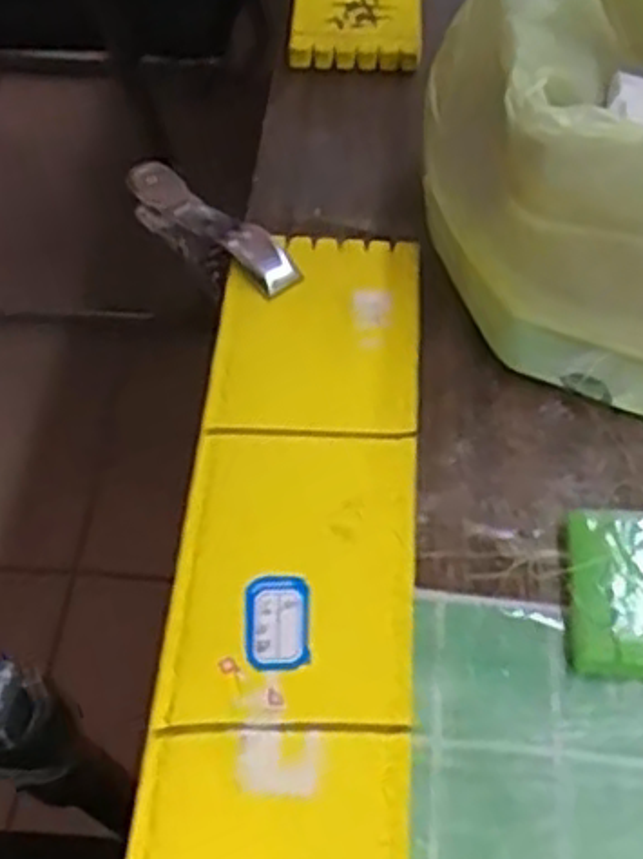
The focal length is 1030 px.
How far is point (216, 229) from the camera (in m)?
0.465
